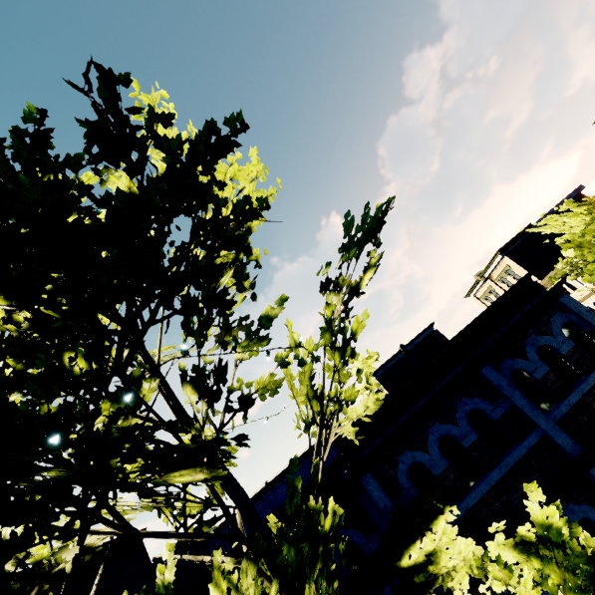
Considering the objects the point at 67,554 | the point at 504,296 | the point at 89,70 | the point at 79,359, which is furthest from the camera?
the point at 504,296

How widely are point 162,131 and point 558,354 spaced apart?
1015 centimetres

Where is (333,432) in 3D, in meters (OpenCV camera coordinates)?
(0.63, 2.34, 5.47)

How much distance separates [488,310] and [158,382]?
7967mm

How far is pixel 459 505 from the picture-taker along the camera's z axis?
6817mm

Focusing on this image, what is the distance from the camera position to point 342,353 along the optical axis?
4.85 meters

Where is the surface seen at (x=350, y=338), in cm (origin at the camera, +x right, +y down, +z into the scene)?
(84, 65, 499)

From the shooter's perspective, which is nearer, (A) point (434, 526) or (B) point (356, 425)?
(A) point (434, 526)

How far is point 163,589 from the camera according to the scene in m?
4.01

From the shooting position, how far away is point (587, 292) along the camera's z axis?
2920cm

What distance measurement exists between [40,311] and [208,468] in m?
2.32

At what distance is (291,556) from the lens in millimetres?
3129

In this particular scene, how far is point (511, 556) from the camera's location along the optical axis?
4448 mm

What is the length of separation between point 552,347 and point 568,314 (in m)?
1.06

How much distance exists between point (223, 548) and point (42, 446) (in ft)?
158

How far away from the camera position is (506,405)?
7589mm

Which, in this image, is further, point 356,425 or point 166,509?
point 356,425

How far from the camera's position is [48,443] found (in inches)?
102

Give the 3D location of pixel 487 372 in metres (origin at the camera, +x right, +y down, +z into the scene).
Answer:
(4.77, 1.88, 7.85)

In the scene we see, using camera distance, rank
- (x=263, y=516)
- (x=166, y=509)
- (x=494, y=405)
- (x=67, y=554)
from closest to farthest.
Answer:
1. (x=67, y=554)
2. (x=166, y=509)
3. (x=494, y=405)
4. (x=263, y=516)

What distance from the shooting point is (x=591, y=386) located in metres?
7.42

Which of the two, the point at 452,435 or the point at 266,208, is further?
the point at 452,435

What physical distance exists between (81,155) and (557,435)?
31.8 feet
